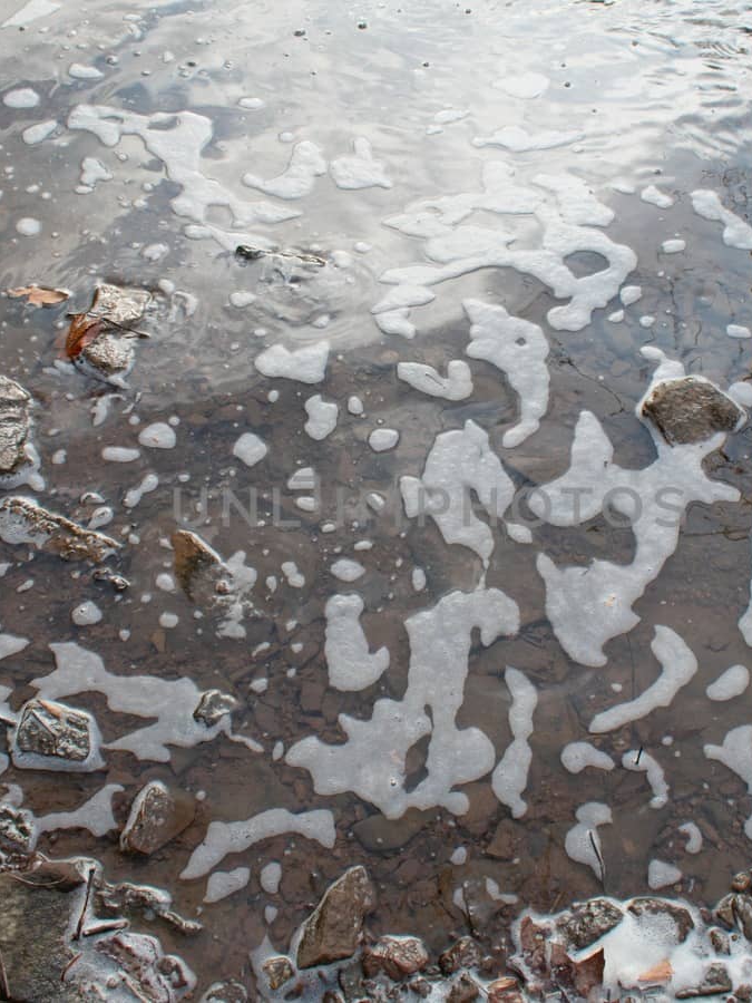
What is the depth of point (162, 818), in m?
2.518
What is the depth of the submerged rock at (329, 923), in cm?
233.4
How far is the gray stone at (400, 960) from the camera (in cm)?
230.7
